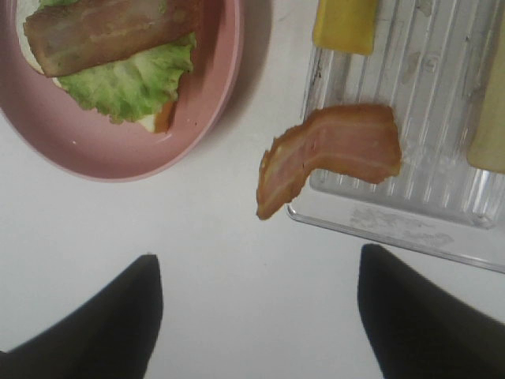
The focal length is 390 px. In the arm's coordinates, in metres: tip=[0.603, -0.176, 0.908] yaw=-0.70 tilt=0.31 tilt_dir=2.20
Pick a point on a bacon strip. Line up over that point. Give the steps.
Bacon strip: at (348, 140)
Where the gripper would land: (307, 176)
Gap right in the picture ≈ 0.019 m
Gap up in the picture ≈ 0.015 m
Picture right, in the arm's axes = (cos(yaw), sin(yaw)) = (cos(-0.70), sin(-0.70)) = (0.765, -0.644)
Picture up, in the arm's axes = (-sin(yaw), cos(yaw)) = (0.644, 0.765)
Move = gap right × picture right + gap up × picture up = 0.019 × (0.765, -0.644) + 0.015 × (0.644, 0.765) = (0.024, -0.001) m
New position = tip + move = (0.603, -0.176) + (0.024, -0.001) = (0.627, -0.177) m
Length of the move = √(0.024² + (-0.001)²) = 0.024 m
Lined up to begin with (within 0.02 m)? 0.024 ≥ 0.02, so no
